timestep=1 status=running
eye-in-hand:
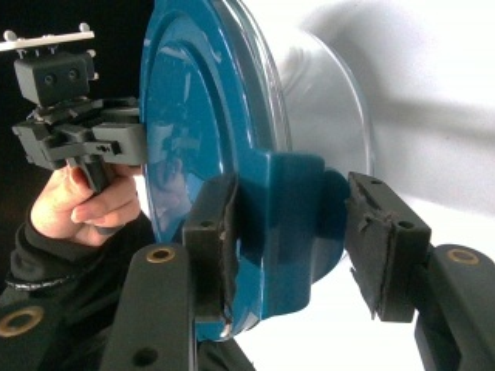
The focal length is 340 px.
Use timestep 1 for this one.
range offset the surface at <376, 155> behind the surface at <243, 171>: 5.0 centimetres
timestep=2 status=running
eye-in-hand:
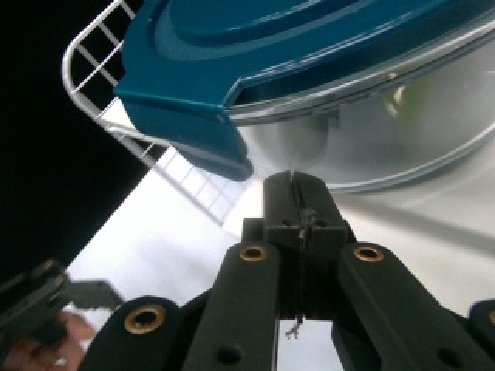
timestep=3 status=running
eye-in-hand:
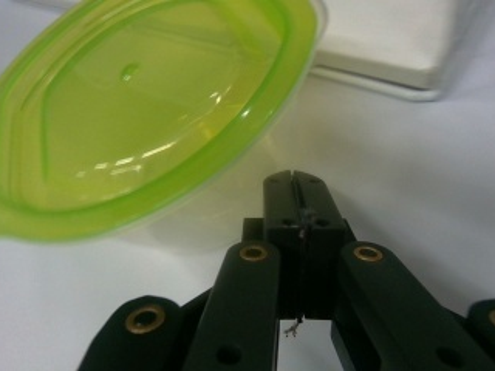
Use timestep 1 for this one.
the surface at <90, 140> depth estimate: 22.1 centimetres
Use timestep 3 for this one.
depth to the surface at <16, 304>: 15.1 centimetres
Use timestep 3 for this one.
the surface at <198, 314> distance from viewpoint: 6.6 centimetres
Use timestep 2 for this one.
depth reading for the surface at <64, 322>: 24.5 centimetres
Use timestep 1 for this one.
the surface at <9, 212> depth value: 107.7 centimetres
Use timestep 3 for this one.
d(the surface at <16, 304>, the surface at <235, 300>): 13.9 centimetres
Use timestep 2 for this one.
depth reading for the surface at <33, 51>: 87.0 centimetres
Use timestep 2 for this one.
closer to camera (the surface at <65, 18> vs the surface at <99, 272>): The surface at <99, 272>
